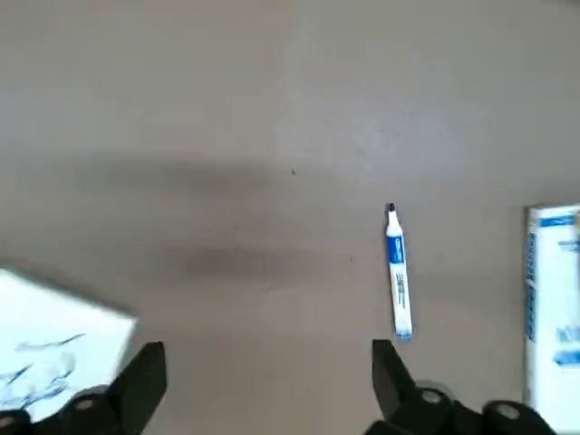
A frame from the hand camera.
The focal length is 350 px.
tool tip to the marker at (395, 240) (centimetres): 21
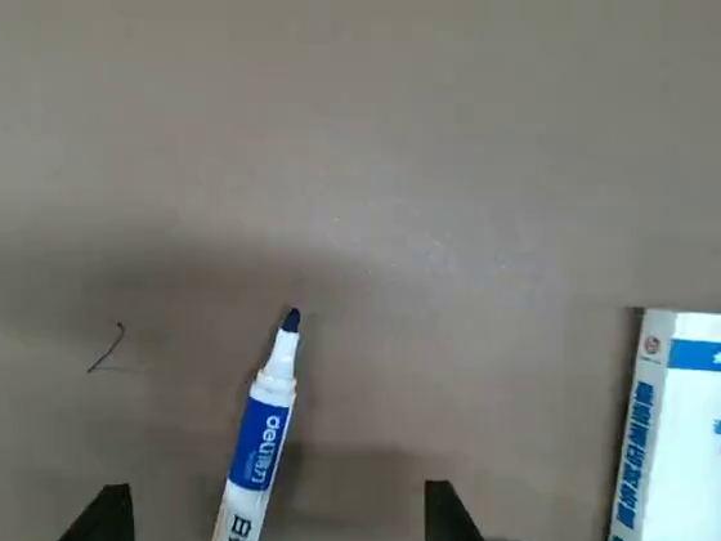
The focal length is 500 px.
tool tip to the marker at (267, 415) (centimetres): 2
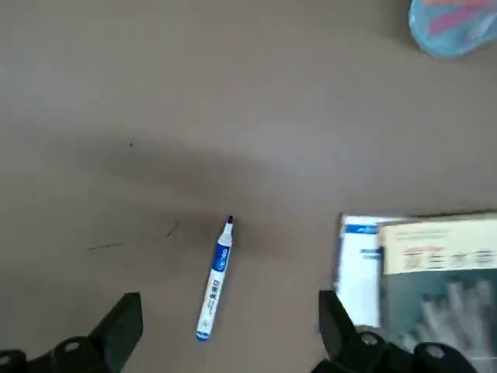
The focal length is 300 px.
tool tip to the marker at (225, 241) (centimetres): 15
